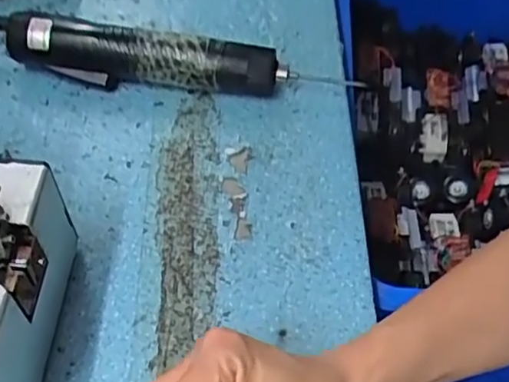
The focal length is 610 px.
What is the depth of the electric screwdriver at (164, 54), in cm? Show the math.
Edges: (7, 36), (366, 88)
True size across the view ≈ 26.4 cm
Size in the image = sqrt((366 - 7)^2 + (88 - 36)^2) = 363 px
Depth = focal length * true size / size in the image = 610 * 26.4 / 363 = 44.4 cm
